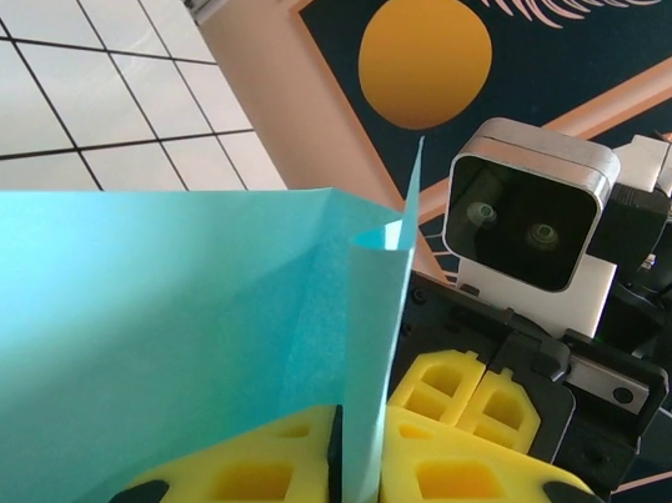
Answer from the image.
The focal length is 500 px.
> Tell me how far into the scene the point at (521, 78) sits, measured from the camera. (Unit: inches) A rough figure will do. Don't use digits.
twenty-five inches
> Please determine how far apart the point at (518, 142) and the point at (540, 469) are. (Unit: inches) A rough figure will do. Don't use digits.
four inches
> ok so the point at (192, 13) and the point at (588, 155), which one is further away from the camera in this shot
the point at (192, 13)
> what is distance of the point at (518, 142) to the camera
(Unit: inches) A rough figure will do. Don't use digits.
six inches
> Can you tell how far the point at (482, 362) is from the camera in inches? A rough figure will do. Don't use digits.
six inches
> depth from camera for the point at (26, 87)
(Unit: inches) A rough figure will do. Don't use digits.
fifteen inches
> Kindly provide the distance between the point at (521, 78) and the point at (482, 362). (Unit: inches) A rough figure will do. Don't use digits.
twenty-two inches
